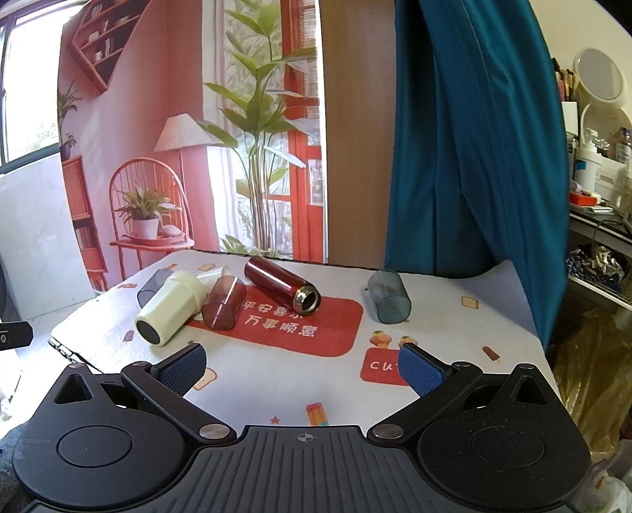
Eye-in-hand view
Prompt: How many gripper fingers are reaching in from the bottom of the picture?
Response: Two fingers

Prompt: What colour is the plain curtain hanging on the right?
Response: The curtain is a deep teal blue.

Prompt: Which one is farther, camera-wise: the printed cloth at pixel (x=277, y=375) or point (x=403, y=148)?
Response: Point (x=403, y=148)

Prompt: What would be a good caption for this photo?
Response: A robot gripper faces a white printed tabletop where bottles and cups lie in front of a pink room backdrop.

